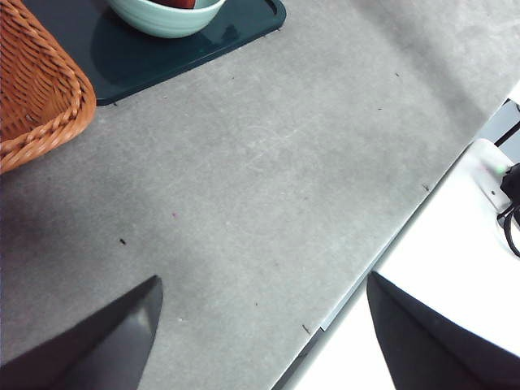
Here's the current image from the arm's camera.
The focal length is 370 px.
The bowl at column 166, row 15 appears at a camera distance of 307 millimeters.
In the gripper frame, the bowl at column 166, row 15's up/down displacement from the approach line is 104 millimeters up.
For alignment with the bowl at column 166, row 15, the direction of travel is left.
